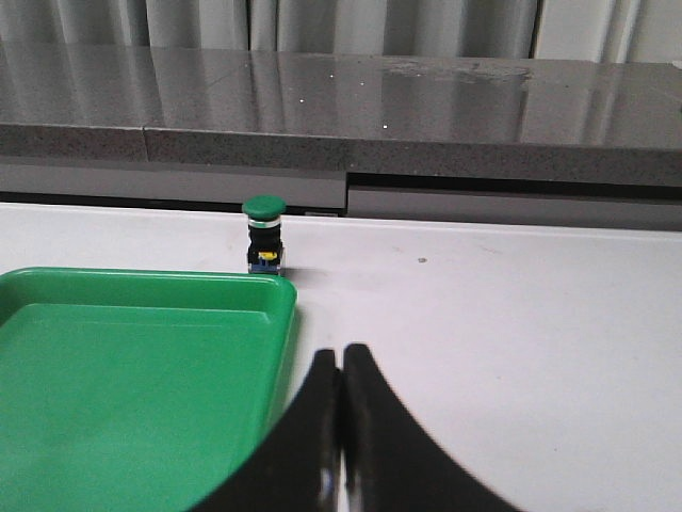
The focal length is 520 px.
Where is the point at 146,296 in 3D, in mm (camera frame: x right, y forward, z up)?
(-161, 443, -44)

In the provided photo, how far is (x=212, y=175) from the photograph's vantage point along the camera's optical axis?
0.607m

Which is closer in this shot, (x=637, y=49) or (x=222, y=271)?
(x=222, y=271)

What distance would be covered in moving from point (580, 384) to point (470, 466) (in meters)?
0.118

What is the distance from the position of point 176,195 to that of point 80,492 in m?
0.389

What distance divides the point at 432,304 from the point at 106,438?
0.270m

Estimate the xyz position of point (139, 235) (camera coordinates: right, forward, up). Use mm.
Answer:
(-212, 563, 9)

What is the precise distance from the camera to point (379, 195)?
1.989ft

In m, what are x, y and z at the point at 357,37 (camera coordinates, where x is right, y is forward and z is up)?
(0.044, 1.143, 0.446)

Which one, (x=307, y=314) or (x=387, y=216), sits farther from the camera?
(x=387, y=216)

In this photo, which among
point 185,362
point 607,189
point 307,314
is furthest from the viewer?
point 607,189

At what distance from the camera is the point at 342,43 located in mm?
1168

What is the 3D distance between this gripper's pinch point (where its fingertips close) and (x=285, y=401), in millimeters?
251

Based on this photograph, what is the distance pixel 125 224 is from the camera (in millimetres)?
585

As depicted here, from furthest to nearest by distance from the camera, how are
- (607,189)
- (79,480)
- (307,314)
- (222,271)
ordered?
(607,189) > (222,271) > (307,314) > (79,480)

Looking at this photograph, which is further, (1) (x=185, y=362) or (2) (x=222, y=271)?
(2) (x=222, y=271)

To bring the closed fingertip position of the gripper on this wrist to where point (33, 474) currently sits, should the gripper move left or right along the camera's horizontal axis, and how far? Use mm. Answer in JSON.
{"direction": "left", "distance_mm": 176}

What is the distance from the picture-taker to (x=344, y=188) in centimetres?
60.3

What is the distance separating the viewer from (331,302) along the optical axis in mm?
458

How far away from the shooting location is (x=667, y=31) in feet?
3.421

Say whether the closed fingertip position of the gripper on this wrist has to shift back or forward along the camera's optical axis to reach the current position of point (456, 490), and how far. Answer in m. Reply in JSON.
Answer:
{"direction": "back", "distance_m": 0.053}

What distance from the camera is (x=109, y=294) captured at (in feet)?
1.458

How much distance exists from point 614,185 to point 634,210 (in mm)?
37

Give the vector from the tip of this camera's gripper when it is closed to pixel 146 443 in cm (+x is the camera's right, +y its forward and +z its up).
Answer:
(-11.9, 20.5, -8.9)

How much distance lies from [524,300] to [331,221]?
23.1 centimetres

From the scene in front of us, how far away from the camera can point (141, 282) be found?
0.440 m

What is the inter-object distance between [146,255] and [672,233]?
22.44 inches
